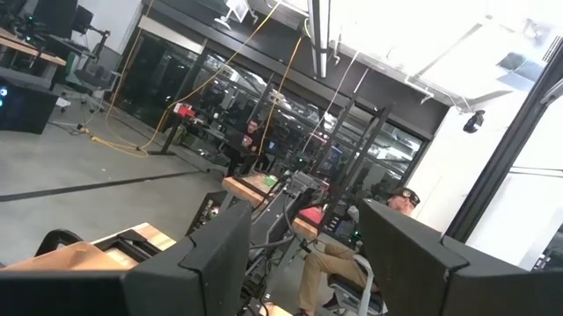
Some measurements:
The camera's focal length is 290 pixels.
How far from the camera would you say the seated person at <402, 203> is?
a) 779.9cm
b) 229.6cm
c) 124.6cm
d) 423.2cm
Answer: b
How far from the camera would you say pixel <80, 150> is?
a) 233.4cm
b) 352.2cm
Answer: b
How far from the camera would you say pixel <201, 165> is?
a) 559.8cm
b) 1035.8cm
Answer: a
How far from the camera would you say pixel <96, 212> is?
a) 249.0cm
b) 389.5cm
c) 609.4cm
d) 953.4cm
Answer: a
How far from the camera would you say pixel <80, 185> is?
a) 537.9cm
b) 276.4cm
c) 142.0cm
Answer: b
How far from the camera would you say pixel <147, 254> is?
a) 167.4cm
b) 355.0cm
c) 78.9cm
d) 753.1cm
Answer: c
